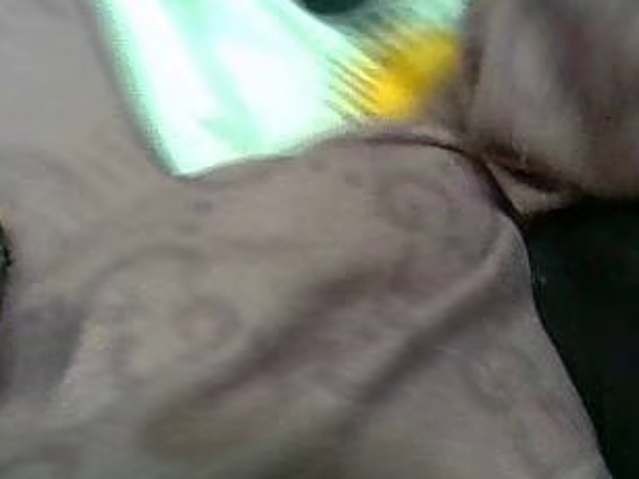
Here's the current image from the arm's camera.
**Question:** I'd like the distance from the camera to the spot at (44, 101). Give it in inches.
**Answer:** Around 4.2 inches

**Question:** I'd like the distance from the camera to the spot at (592, 386). Give it in inches.
**Answer:** Around 3.5 inches

**Question:** I'd like the distance from the camera to the spot at (173, 73). Give it in inches.
**Answer:** Around 4.3 inches

**Question:** I'd like the distance from the camera to the spot at (26, 427). Give it in inches.
**Answer:** Around 3.1 inches

**Question:** I'd like the distance from the camera to the spot at (477, 242). Give it in inches.
**Answer:** Around 3.7 inches

**Question:** I'd like the distance from the camera to the spot at (227, 221). Give it in inches.
**Answer:** Around 3.6 inches

**Question:** What's the distance to the spot at (323, 44) from the camera position, in inches?
**Answer:** Around 4.3 inches

